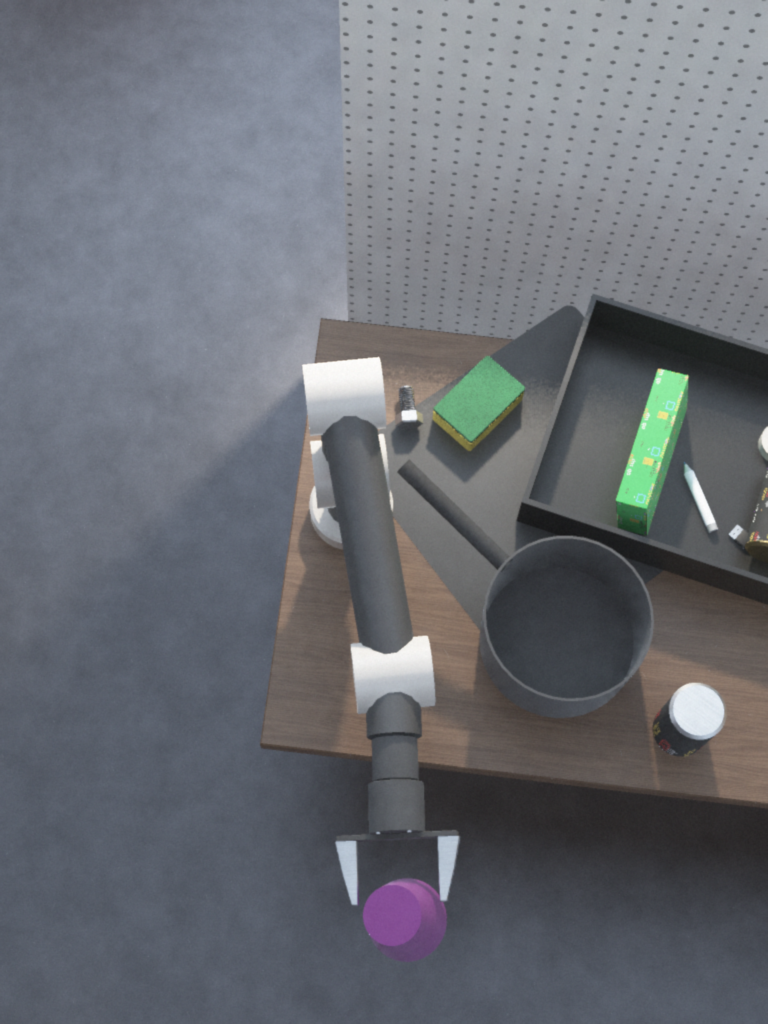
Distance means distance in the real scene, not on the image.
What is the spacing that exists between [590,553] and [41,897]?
1.194 m

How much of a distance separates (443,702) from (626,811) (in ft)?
2.674

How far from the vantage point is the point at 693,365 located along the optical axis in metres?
2.090

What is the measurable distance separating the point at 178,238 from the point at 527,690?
1449 millimetres

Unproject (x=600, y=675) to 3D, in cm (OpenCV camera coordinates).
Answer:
(26.6, 20.1, 195.6)

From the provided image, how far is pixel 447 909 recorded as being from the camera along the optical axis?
259.2 centimetres

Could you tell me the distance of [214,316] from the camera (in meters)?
2.925

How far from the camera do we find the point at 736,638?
1977 millimetres

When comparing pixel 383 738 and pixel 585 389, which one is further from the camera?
pixel 585 389

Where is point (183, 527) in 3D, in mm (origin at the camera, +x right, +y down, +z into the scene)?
(-352, 27, 2795)

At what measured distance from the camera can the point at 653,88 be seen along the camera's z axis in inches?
81.21

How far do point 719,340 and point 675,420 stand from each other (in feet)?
0.446

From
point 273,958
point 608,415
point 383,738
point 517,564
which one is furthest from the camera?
point 273,958

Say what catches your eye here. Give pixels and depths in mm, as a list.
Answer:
- pot (554, 615): 1980 mm
- box (652, 452): 1949 mm

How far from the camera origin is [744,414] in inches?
81.46

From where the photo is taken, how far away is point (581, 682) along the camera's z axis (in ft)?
6.408

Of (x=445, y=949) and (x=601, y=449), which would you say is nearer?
(x=601, y=449)

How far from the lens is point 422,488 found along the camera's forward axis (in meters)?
1.890
